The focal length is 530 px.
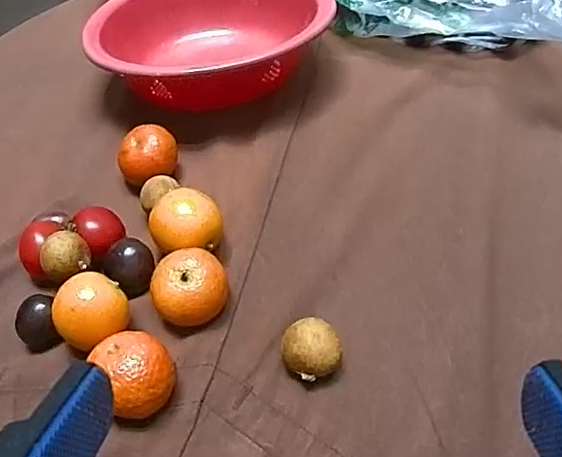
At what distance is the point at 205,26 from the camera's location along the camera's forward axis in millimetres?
443

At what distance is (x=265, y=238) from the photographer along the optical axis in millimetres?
287

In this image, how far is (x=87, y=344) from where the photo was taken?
0.226m

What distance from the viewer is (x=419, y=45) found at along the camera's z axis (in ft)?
1.399

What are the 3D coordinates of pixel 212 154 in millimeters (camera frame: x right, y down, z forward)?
(-45, -48, 338)

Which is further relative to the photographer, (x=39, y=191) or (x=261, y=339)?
(x=39, y=191)

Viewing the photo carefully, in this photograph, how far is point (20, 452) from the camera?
7.8cm

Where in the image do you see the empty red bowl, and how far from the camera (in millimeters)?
(211,32), 443 millimeters

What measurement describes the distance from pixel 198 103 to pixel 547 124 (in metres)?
0.252

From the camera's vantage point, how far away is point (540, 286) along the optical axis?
9.89 inches

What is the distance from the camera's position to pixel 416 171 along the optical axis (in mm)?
316

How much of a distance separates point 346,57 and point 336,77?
3.2cm

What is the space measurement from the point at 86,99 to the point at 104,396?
1.121 ft

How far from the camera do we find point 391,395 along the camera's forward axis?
0.721 ft

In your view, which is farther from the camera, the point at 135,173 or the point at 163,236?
the point at 135,173

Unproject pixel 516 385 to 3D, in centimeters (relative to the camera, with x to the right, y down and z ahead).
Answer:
(10.7, 7.3, 21.6)

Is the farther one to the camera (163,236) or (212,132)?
(212,132)

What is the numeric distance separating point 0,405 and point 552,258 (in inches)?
11.76
